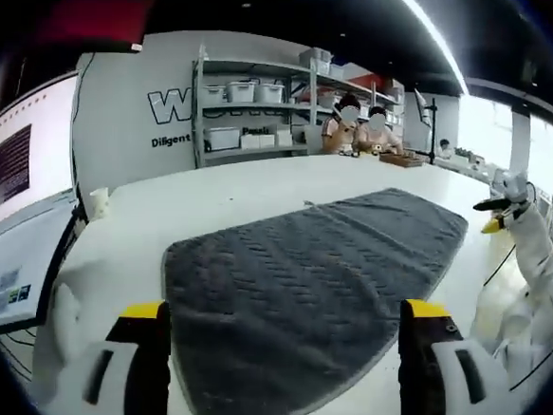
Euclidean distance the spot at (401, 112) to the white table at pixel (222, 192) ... 516.1 centimeters
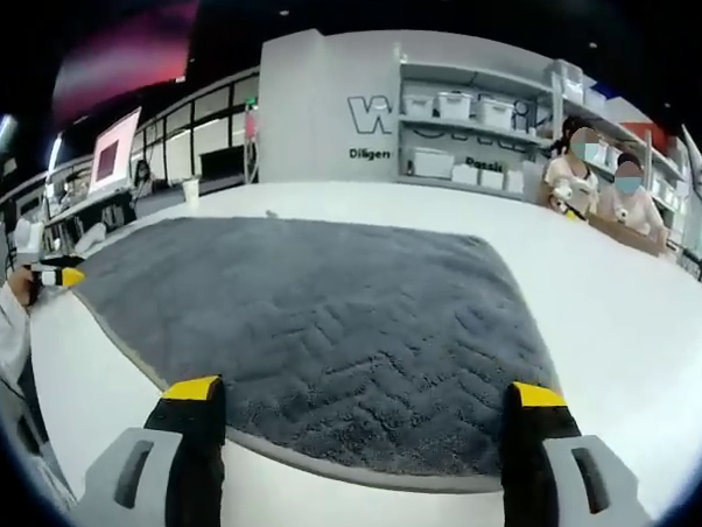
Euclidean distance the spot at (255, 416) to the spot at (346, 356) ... 6.0 centimeters
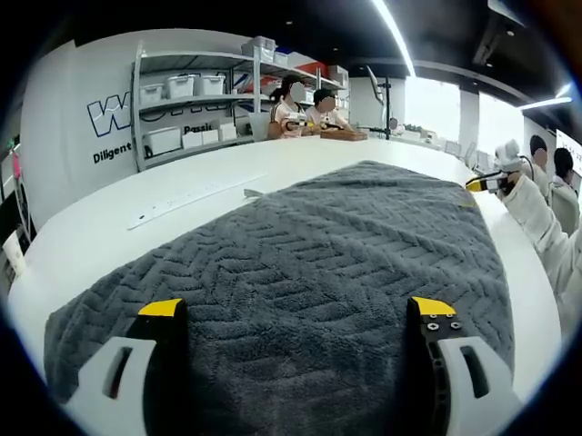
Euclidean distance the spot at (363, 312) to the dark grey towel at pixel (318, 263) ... 5.4 centimeters
